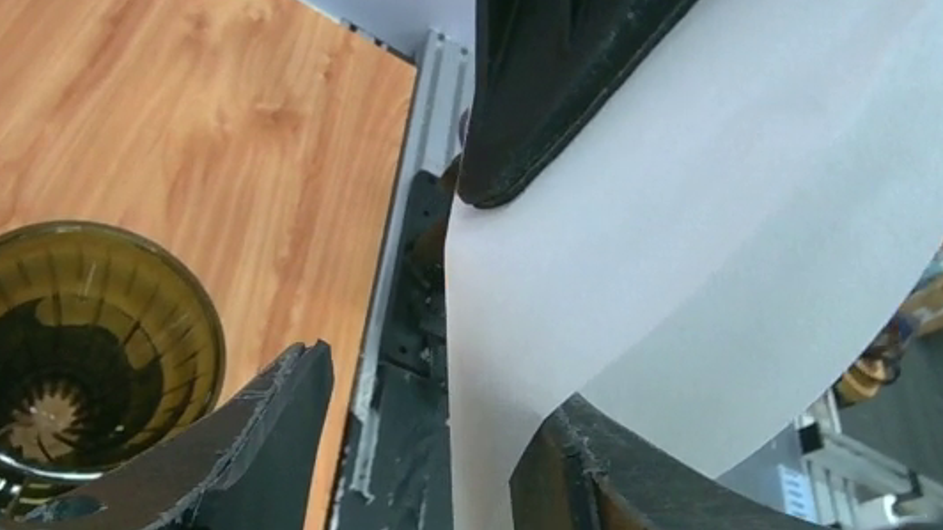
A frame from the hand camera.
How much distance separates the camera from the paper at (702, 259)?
Around 126 millimetres.
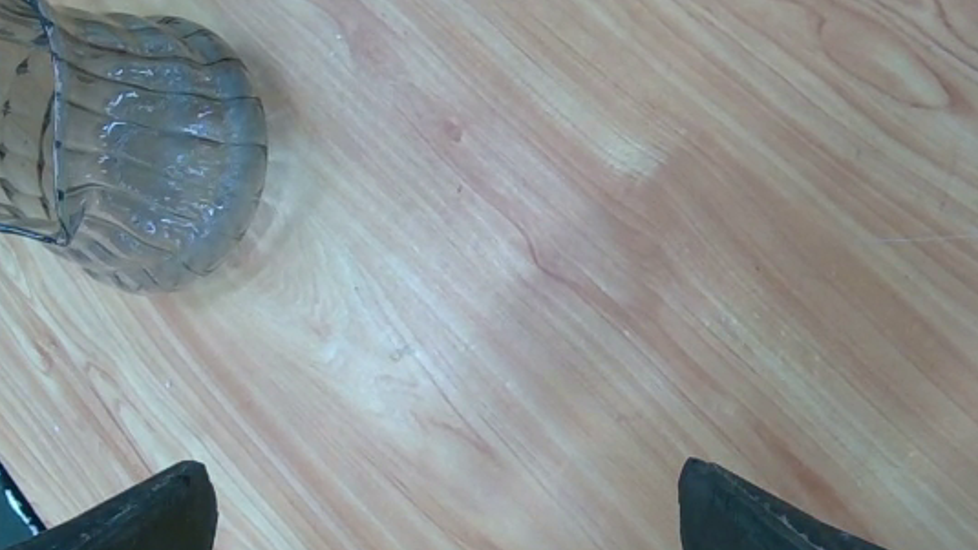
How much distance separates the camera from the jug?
Around 249 millimetres.
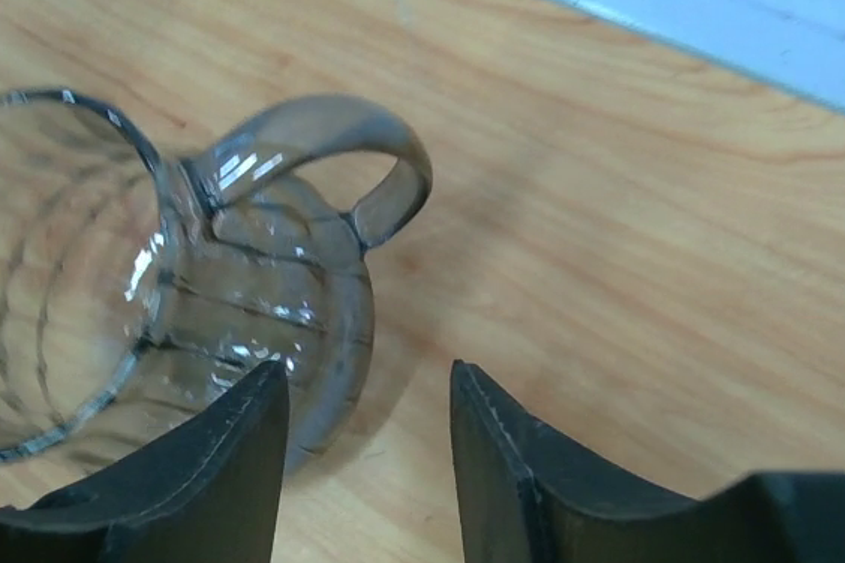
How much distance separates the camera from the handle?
Around 137 millimetres.
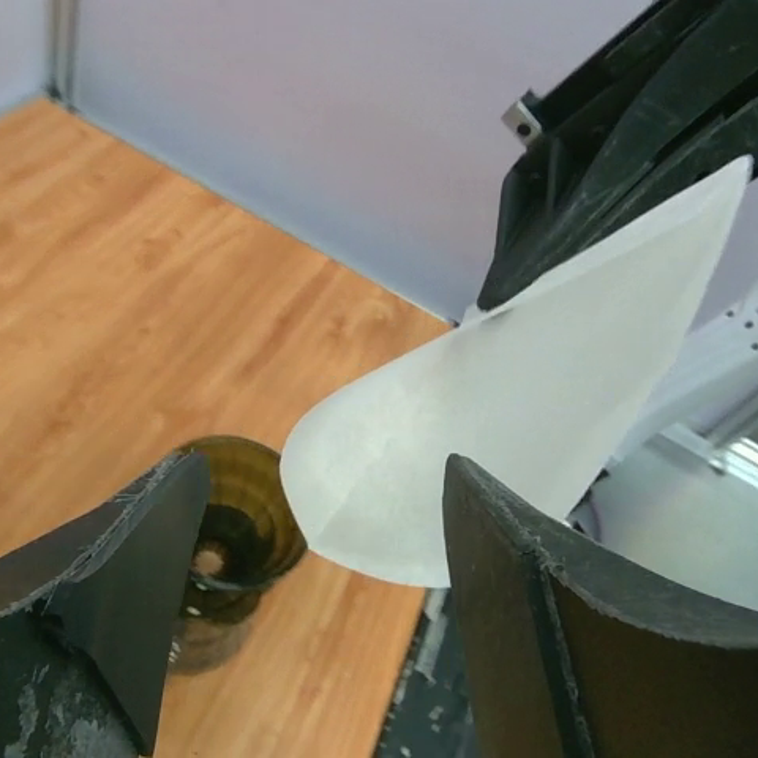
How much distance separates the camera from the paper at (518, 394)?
Around 173 millimetres.
